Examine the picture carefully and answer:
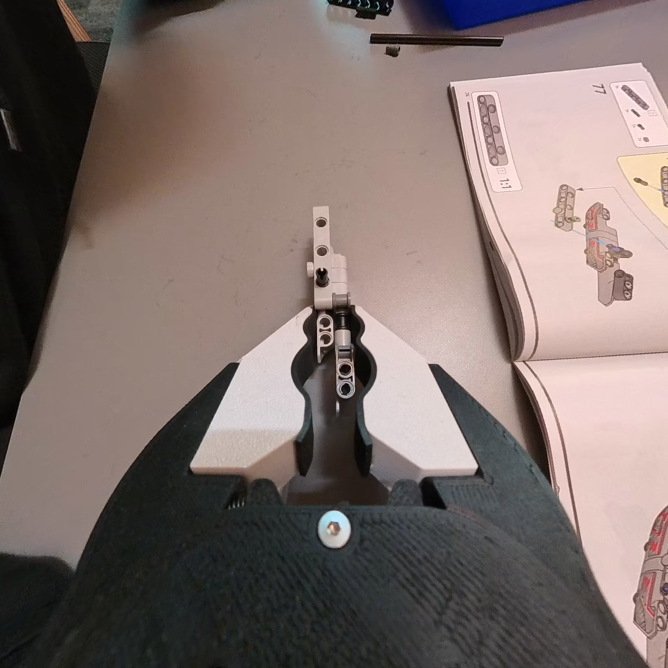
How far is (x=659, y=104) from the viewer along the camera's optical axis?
0.581 ft

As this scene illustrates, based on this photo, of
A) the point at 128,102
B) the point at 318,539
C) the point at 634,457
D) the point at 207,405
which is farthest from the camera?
the point at 128,102

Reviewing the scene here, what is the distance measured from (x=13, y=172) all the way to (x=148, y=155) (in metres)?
0.073

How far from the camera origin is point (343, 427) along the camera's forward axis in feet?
0.458

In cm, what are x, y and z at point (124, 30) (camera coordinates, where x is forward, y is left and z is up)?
(24.0, 17.9, 26.0)

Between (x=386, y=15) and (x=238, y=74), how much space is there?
126 millimetres

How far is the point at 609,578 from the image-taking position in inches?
4.46

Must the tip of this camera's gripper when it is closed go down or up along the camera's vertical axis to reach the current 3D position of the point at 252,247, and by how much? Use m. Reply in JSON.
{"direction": "up", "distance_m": 0.039}

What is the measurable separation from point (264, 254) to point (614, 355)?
192mm

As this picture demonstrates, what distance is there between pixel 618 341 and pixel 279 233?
0.184m

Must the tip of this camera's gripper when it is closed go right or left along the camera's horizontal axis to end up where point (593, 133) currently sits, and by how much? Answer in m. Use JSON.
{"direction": "right", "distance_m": 0.161}

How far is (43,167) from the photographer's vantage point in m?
0.178

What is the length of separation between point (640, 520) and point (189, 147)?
320 mm

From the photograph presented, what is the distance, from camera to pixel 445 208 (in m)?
0.170

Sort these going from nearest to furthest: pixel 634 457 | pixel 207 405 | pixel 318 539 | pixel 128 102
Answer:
pixel 318 539 → pixel 207 405 → pixel 634 457 → pixel 128 102

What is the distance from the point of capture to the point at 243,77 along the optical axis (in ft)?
0.702

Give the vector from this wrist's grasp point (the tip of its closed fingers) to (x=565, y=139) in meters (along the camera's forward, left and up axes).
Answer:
(0.022, -0.144, 0.107)

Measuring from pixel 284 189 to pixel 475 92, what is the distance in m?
0.144

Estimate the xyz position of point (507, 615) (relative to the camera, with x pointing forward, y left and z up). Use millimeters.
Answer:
(41, -25, -41)

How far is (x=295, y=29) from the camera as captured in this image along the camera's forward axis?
0.737ft

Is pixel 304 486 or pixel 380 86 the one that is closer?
pixel 304 486

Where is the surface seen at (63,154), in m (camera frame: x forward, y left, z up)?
(0.193, 0.186, 0.123)

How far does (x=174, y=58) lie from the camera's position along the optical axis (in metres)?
0.226

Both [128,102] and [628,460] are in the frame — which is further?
[128,102]

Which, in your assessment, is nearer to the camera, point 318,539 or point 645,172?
point 318,539

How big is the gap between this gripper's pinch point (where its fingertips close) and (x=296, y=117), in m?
0.149

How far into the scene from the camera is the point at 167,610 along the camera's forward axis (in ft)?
0.134
